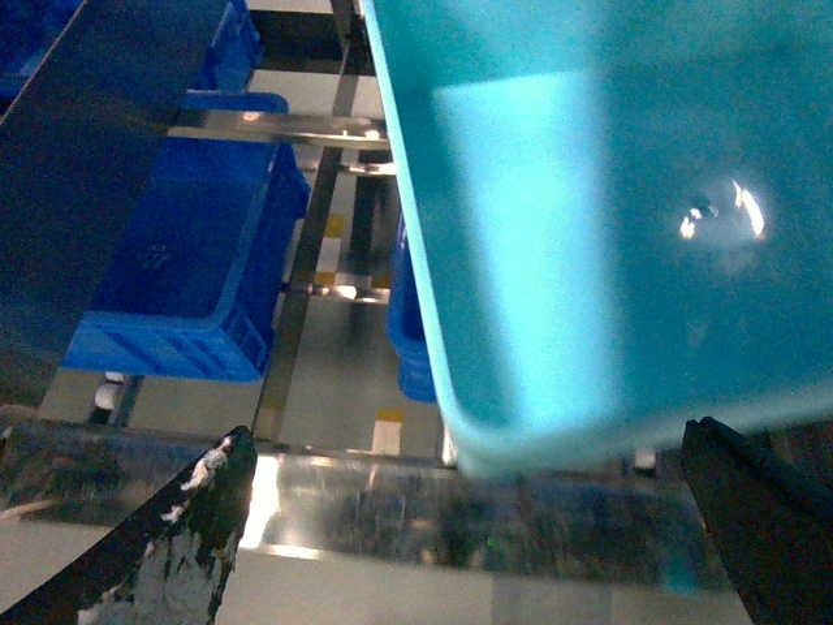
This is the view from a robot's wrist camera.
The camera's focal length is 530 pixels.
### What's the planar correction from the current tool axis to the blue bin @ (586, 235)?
right by 7.0 cm, down by 2.2 cm

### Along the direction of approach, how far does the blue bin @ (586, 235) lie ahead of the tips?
16.7 cm

